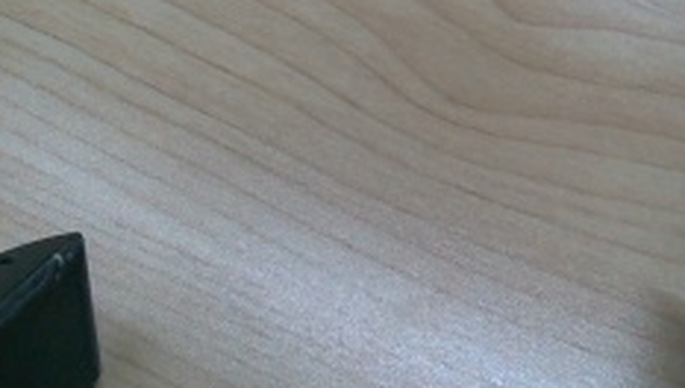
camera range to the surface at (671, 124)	0.119 meters
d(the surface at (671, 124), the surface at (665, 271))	0.030 meters
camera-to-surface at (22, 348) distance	0.068 meters
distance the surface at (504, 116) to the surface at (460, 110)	0.008 meters
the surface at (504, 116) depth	0.120 meters
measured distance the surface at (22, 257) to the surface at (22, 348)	0.014 meters
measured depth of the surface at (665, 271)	0.105 meters
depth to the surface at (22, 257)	0.077 meters
